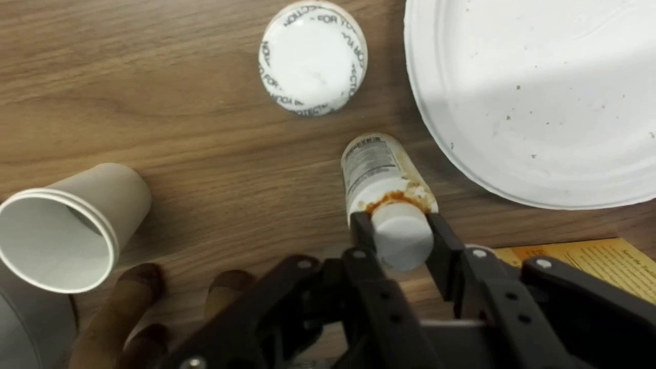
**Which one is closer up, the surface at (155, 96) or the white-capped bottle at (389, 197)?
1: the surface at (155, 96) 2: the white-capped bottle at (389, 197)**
2

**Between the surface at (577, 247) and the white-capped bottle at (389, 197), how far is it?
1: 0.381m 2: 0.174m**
2

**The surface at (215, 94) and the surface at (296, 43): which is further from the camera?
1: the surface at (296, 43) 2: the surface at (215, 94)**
2

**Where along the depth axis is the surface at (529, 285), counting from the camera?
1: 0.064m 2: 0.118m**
2

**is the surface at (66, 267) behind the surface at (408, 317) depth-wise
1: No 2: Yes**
2

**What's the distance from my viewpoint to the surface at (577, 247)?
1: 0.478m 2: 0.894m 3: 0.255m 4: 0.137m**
3

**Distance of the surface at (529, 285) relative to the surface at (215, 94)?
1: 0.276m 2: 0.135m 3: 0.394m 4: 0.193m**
4

